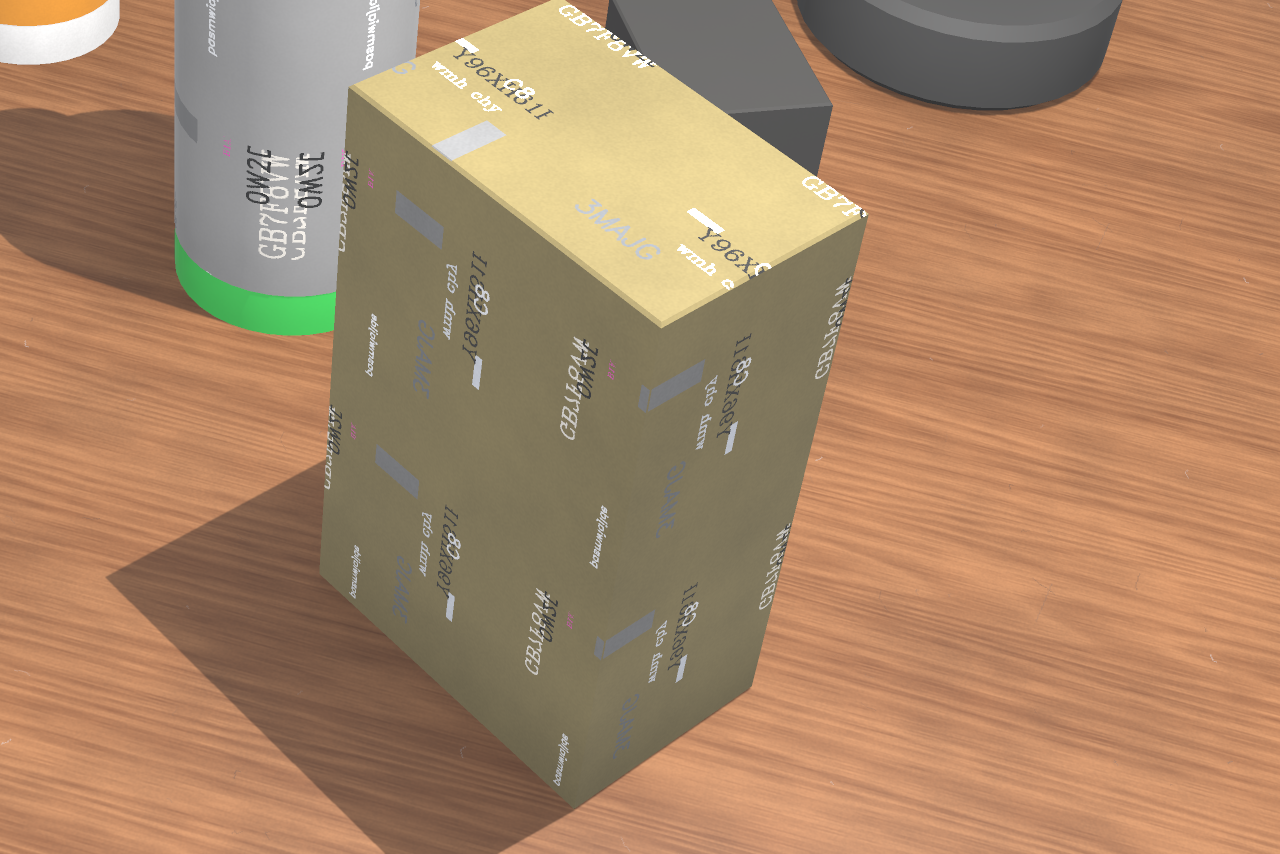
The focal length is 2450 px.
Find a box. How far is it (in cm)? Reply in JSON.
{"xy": [573, 385], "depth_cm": 52.2}
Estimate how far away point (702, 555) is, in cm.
56.7
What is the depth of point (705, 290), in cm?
50.0
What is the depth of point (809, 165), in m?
0.725
